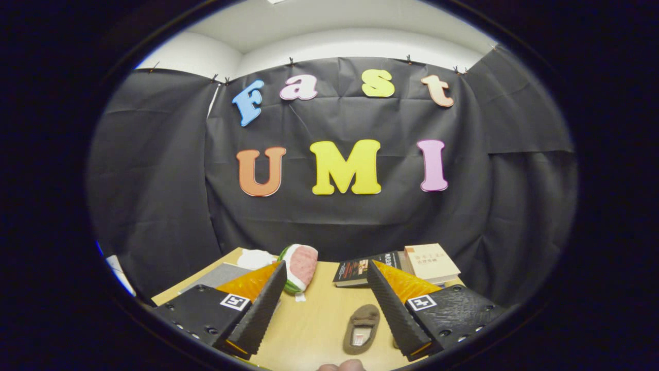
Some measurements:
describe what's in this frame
A fisheye view between two black and orange gripper fingers shows a wooden table with a brown shoe, books and a pink and green soft item, in front of black curtains with colorful letters.
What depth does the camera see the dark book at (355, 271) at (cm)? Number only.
57.1
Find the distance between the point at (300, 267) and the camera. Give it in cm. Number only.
54.2
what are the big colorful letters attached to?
the black curtain behind the table
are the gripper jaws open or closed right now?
The gripper jaws are open, with a wide gap between them.
